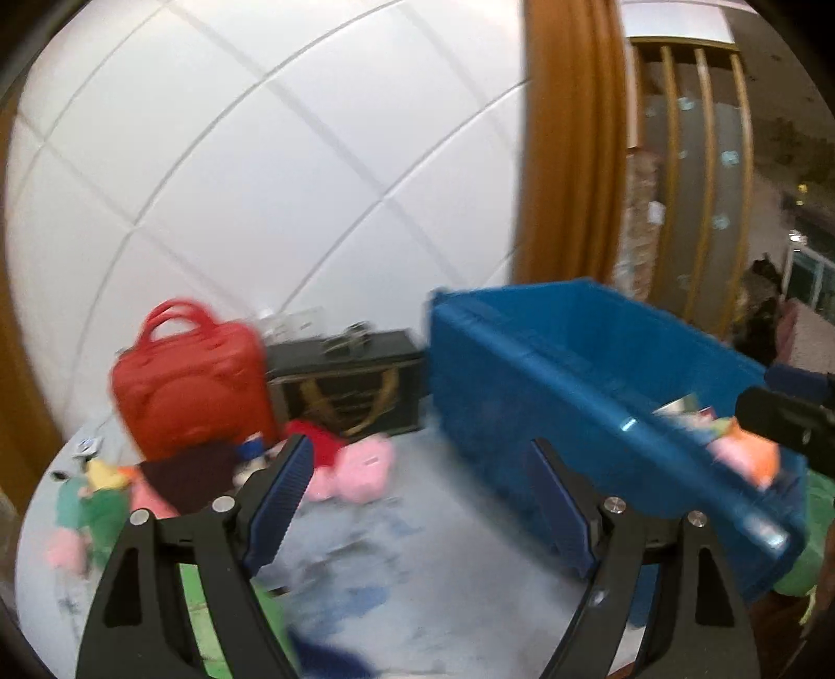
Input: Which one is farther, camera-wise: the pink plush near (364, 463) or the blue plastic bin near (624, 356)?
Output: The blue plastic bin
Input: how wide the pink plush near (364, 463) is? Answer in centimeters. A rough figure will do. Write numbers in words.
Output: Eight centimetres
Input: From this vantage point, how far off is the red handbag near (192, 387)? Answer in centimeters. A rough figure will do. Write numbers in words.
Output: Forty centimetres
